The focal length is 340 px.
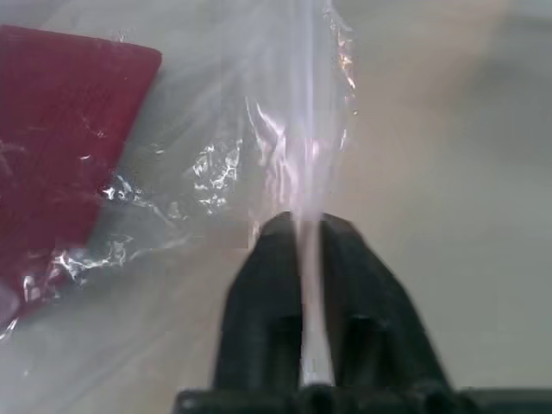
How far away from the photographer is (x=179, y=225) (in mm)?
113

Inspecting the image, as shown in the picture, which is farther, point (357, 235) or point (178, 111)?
point (178, 111)

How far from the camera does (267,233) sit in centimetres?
8.4

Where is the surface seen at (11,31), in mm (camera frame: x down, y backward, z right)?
(-74, -141, -111)

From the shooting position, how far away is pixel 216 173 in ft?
0.399

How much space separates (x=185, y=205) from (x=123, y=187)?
2.4 cm

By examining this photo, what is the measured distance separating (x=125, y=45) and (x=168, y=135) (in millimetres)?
50

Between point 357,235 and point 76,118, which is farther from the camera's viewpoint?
point 76,118

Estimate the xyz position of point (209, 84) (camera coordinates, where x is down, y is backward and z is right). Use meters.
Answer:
(-0.051, -0.139, -0.027)

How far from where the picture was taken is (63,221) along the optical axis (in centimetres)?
11.0

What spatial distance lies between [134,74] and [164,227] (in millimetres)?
70

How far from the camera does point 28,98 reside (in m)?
0.126

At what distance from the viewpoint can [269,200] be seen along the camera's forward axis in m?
0.112

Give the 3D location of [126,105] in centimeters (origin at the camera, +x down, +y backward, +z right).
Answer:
(-4.1, -13.3, -5.9)

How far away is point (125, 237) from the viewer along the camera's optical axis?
0.112m

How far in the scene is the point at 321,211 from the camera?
10.2 centimetres

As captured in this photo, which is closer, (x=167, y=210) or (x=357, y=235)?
(x=357, y=235)

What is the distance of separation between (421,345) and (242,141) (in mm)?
89

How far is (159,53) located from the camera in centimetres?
14.9

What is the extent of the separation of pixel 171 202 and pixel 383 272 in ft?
0.252
